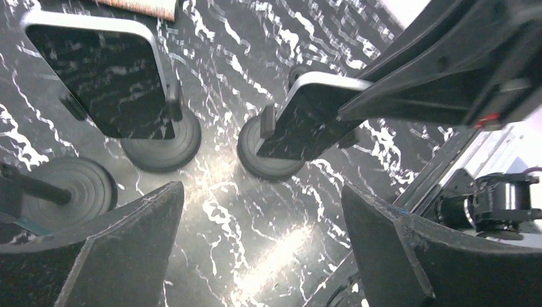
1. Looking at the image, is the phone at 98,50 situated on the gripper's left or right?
Left.
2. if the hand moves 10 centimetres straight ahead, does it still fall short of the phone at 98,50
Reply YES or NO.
NO.
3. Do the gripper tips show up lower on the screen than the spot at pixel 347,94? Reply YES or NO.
YES.
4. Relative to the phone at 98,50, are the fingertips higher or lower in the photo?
Lower.
